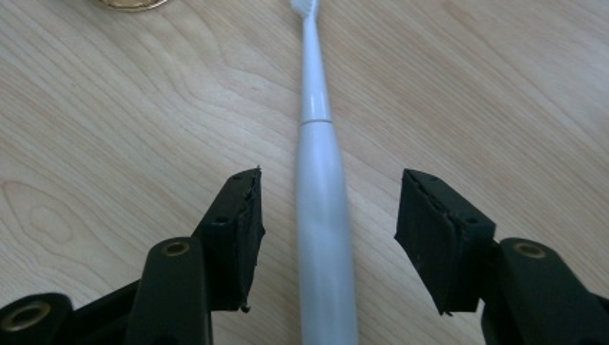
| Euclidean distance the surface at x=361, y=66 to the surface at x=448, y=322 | 5.5 inches |
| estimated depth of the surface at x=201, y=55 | 6.7 inches |
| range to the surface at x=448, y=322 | 6.0 inches |
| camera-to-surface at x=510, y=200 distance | 6.4 inches |
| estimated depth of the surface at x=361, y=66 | 6.7 inches |
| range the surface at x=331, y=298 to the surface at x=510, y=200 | 4.3 inches |
